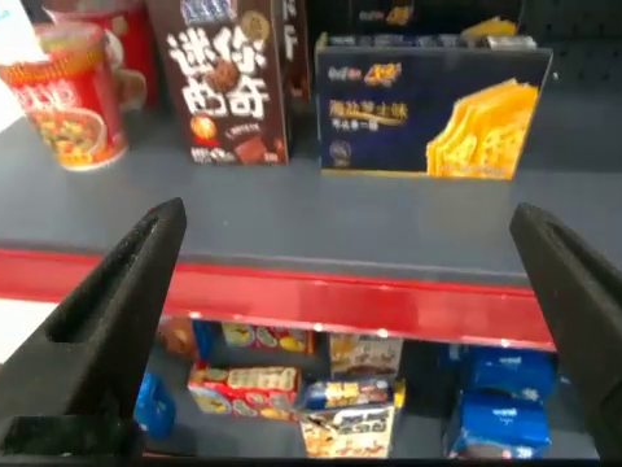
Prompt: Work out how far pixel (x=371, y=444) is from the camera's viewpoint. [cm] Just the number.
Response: 49

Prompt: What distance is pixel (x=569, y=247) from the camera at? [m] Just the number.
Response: 0.10

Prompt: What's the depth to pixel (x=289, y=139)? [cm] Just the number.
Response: 35

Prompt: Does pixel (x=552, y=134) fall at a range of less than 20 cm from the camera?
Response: No.

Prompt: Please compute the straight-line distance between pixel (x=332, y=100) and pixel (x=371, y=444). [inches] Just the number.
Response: 16

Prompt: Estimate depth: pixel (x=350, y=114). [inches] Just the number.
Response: 12

